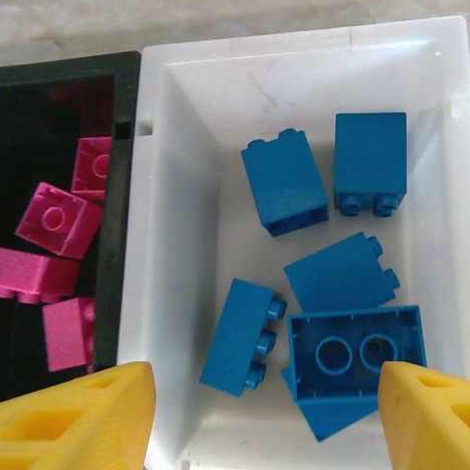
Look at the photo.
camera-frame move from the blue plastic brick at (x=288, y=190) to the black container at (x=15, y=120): 13.5 cm to the left, 3.7 cm up and 1.5 cm forward
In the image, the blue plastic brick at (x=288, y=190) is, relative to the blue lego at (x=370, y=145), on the left.
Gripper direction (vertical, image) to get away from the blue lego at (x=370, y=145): down.
